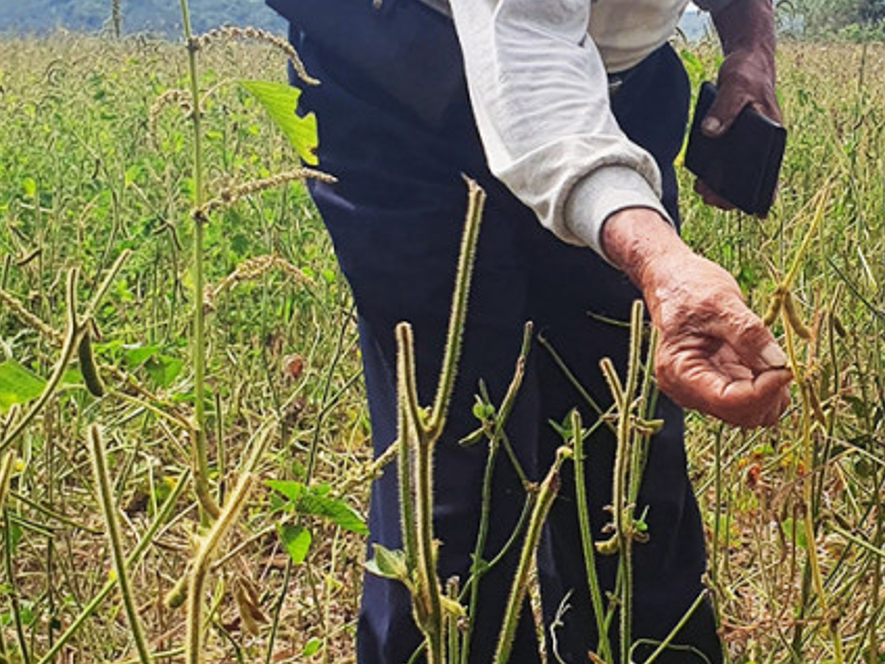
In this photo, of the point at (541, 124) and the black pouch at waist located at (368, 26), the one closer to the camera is the point at (541, 124).
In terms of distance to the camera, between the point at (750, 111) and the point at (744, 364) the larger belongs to the point at (750, 111).
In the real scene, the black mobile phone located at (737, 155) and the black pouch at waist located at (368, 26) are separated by forty-five centimetres, point to point.
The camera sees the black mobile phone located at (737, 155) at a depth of two hundred five centimetres.
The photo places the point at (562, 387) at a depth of two hundred centimetres.
